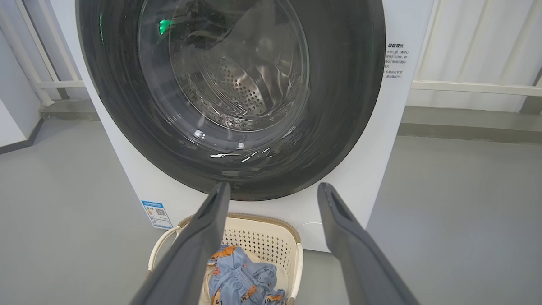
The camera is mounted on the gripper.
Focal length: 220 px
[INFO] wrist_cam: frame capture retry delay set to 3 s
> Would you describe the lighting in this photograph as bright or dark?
Bright
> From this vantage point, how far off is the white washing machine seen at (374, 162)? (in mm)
around 395 mm
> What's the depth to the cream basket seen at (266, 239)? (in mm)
around 519 mm
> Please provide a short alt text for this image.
Gripper above laundry basket by washing machine
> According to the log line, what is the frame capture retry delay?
3 s
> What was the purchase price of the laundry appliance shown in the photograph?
The photograph cannot tell.
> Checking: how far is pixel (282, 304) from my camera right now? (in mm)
around 438 mm
